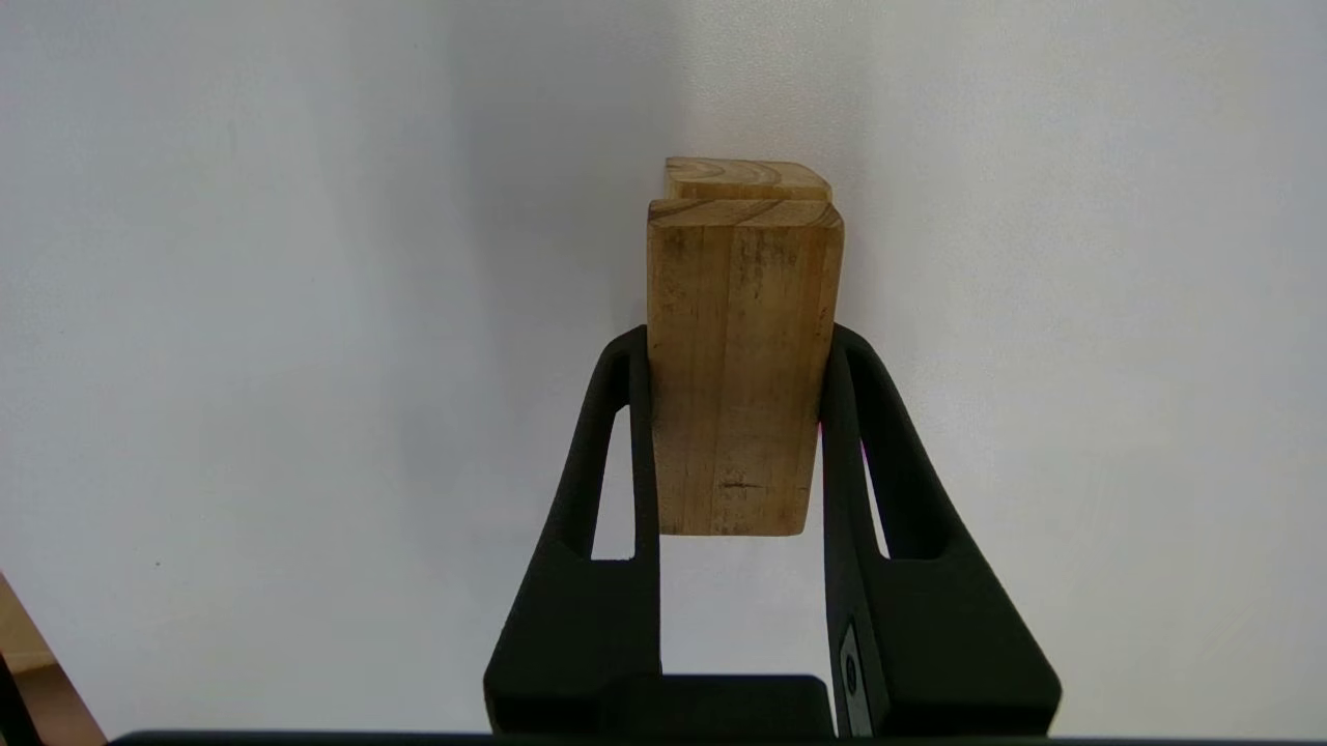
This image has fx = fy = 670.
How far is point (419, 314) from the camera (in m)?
0.180
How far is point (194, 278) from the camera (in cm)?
17.2
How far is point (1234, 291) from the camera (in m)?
0.190
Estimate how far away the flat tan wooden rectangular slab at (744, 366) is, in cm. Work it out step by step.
True size ~ 3.1 cm
Endpoints: (651, 365), (823, 368)
Apparent size = sqrt((823 - 651)**2 + (368 - 365)**2) = 172 px
Depth = focal length * true size / apparent size = 670 * 3.1 / 172 = 12.1 cm
